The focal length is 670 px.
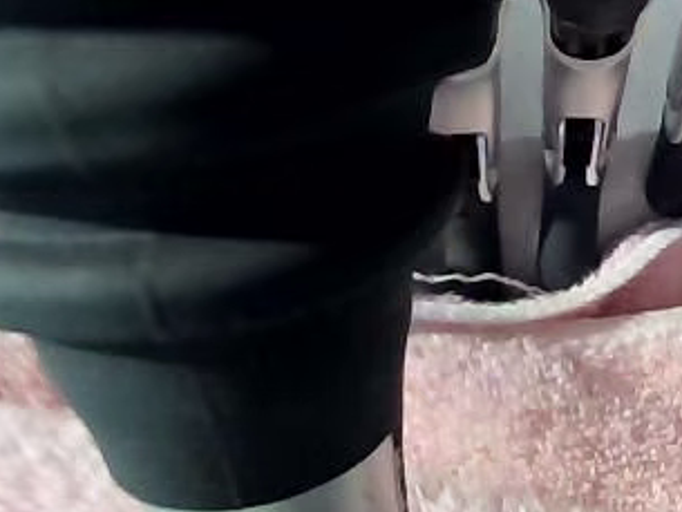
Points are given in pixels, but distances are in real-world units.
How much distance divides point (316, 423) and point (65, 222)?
2.5 centimetres

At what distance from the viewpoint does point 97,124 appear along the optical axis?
5.0 centimetres

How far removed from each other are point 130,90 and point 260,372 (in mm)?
23

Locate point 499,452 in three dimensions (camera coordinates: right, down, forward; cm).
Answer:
(2.7, 3.4, 11.4)

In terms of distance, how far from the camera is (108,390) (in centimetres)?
6.1

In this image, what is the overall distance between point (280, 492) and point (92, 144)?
0.105 ft

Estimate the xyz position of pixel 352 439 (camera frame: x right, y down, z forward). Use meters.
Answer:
(0.001, 0.016, 0.060)

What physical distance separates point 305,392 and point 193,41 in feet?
0.091

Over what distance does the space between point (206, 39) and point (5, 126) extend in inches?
0.59

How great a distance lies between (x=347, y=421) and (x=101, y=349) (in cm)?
2.1

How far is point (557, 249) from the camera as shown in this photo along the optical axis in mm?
135

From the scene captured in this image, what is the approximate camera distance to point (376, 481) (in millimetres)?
64

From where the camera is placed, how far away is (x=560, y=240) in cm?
13.5

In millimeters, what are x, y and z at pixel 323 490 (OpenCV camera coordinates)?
(-2, 21, 61)

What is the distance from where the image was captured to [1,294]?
59mm

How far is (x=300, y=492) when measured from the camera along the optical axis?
6.1 cm

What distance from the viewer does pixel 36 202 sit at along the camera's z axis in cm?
5.6

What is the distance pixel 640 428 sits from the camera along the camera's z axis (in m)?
0.115
